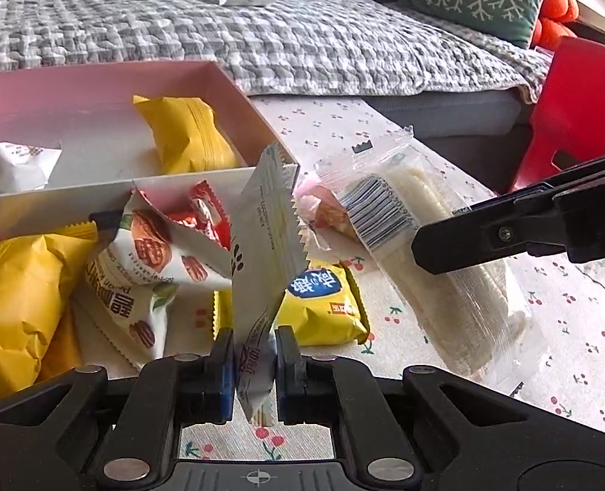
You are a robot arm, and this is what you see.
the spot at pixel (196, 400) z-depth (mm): 92
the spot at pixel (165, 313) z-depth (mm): 215
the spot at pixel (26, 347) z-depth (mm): 160
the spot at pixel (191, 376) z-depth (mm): 98
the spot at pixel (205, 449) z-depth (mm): 180
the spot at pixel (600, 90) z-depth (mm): 496
